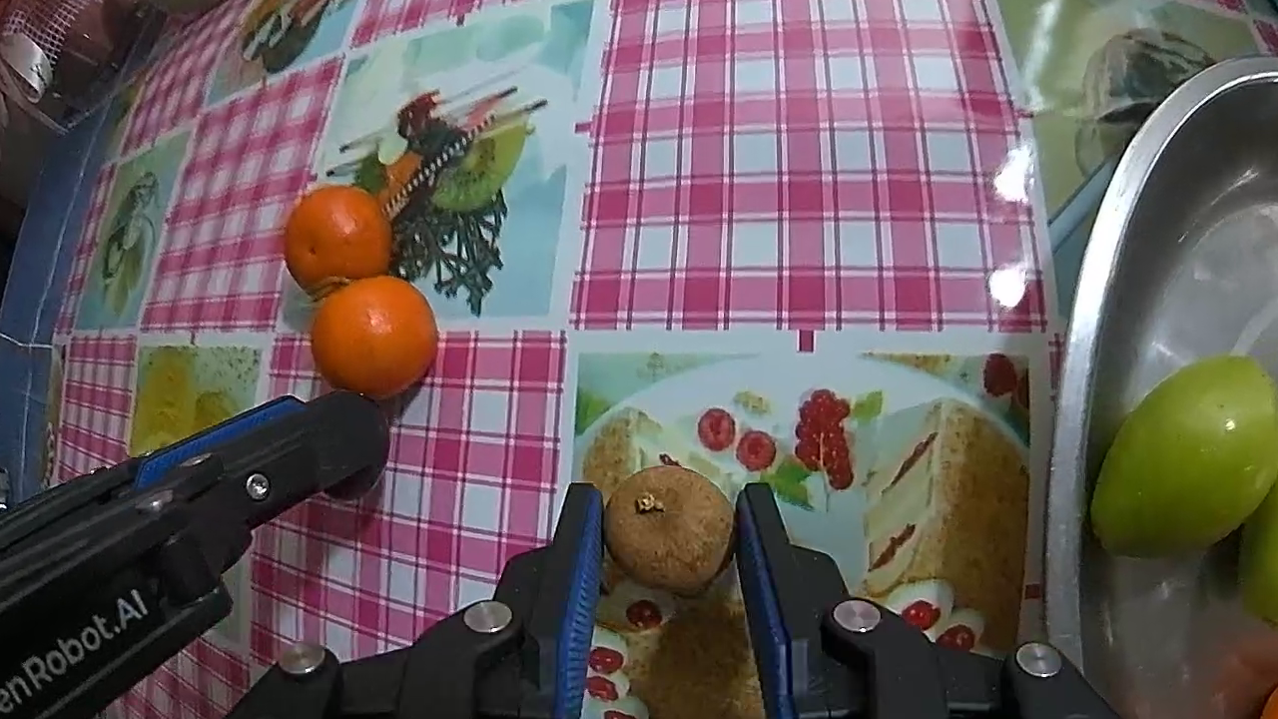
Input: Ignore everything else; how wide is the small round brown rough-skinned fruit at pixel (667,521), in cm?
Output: 2.4 cm
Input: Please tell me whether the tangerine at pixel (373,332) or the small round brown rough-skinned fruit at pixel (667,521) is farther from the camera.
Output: The tangerine
